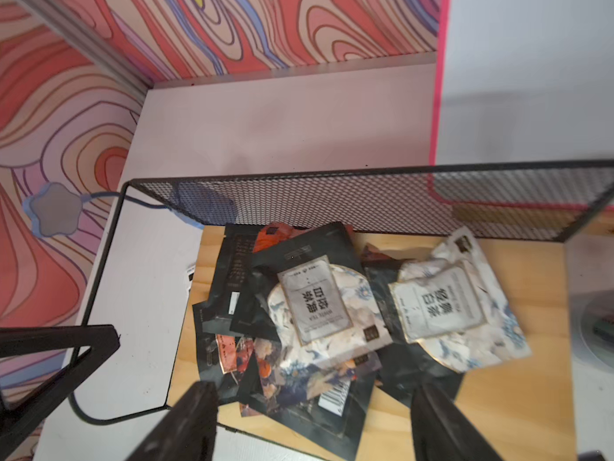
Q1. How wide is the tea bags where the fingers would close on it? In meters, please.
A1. Approximately 0.072 m

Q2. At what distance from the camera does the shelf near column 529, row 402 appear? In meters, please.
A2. Approximately 0.176 m

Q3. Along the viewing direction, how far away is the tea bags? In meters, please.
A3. Approximately 0.200 m

